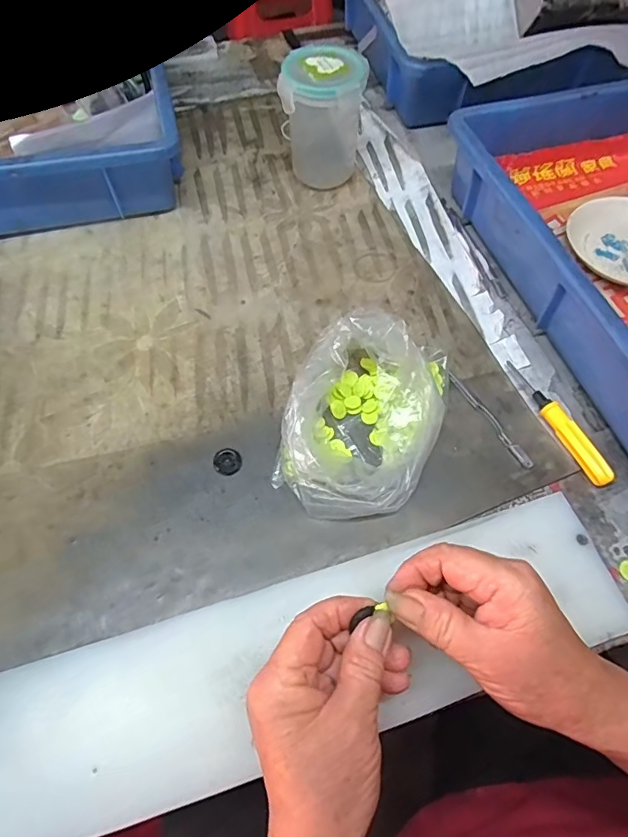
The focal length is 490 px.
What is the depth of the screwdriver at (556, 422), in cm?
38.0
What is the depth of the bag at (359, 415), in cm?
35.4
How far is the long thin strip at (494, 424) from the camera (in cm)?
38.6
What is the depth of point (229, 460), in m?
0.362
